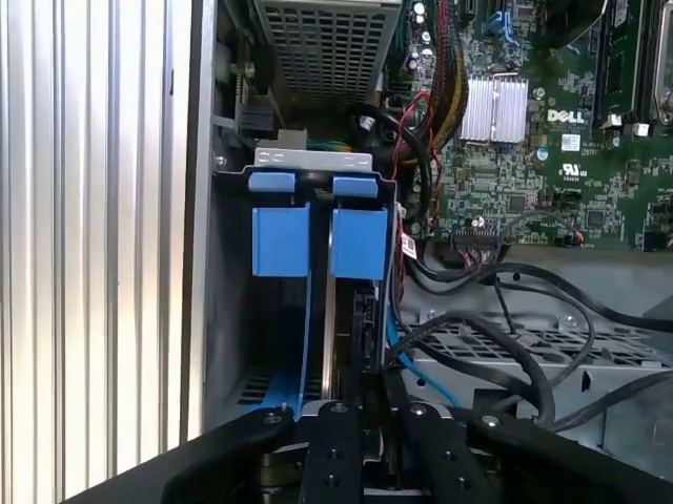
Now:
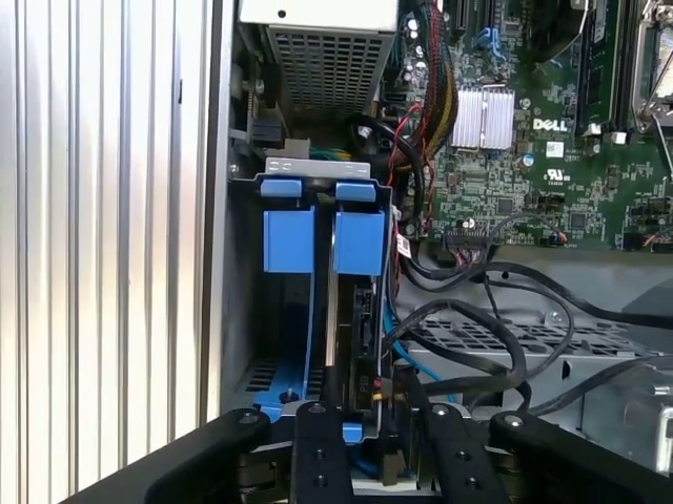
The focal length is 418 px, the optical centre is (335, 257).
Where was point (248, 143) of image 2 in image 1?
[237, 132]
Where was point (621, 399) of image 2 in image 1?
[649, 415]
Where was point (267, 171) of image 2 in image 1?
[257, 163]
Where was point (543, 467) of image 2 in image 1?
on the gripper
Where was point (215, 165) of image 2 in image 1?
[196, 154]
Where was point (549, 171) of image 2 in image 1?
[564, 166]
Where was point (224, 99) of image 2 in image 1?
[206, 79]
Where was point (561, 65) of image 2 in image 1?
[578, 52]
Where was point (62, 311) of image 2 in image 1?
[48, 314]
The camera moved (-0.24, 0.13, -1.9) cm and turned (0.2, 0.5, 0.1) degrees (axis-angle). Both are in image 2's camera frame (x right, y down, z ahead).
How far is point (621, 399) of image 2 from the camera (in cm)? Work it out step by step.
In image 1: (649, 415)
Lens distortion: small
Without the rotation = (649, 415) rotated by (-0.2, -0.5, -0.1) degrees = (644, 415)
Parallax in x = 644 - 621 = 23 px
Pixels from centre = 644 - 335 = 309 px
Depth = (focal length · move right - pixels from centre · move ahead) / parallax = (418 · (-0.24) - 309 · (-1.9)) / 23 = (-100.32 - (-587.1)) / 23 = 486.78 / 23 = 21.2 cm
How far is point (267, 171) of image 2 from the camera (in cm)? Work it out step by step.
In image 1: (257, 163)
Lens distortion: small
Without the rotation = (257, 163) rotated by (-0.2, -0.5, -0.1) degrees = (253, 165)
Parallax in x = 253 - 267 = -14 px
Pixels from centre = 253 - 335 = -82 px
Depth = (focal length · move right - pixels from centre · move ahead) / parallax = (418 · (-0.24) - (-82) · (-1.9)) / (-14) = (-100.32 - 155.8) / (-14) = -256.12 / (-14) = 18.3 cm
